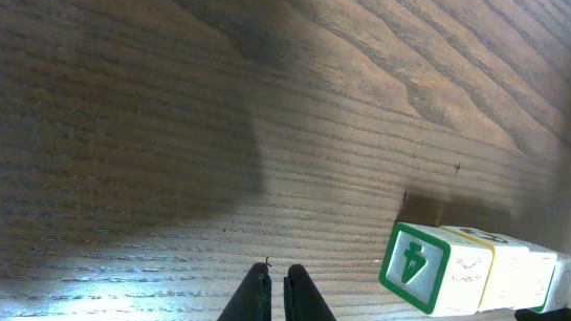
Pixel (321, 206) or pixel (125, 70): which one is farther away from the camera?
pixel (321, 206)
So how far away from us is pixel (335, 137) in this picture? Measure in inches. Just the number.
5.2
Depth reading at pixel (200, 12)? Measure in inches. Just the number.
3.9
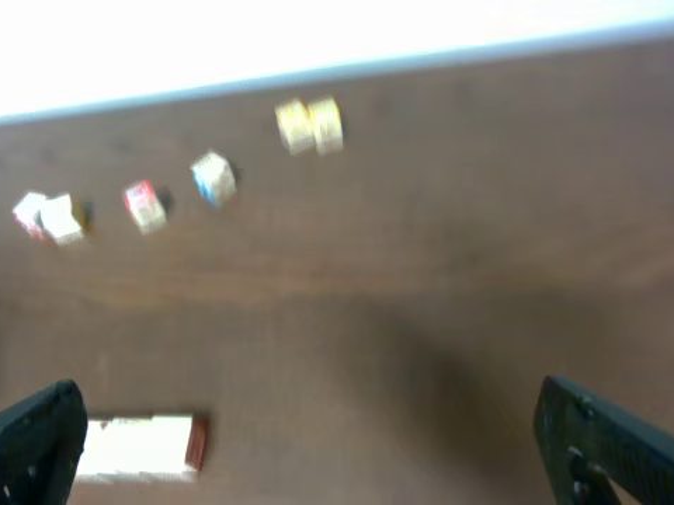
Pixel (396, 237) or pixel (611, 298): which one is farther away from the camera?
pixel (396, 237)
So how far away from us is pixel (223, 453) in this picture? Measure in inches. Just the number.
12.4
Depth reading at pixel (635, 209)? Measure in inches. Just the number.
15.7
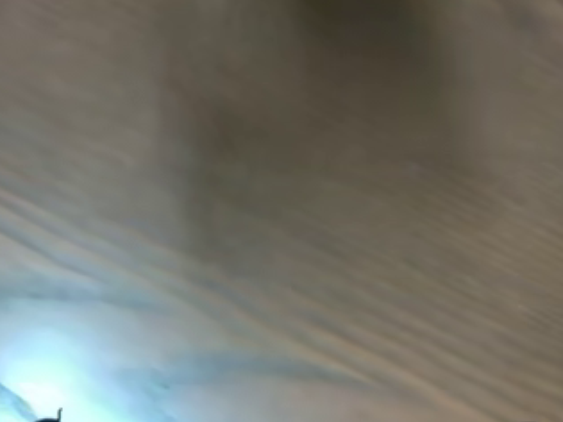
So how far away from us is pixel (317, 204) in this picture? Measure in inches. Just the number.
10.1
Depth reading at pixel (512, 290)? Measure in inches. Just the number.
10.7
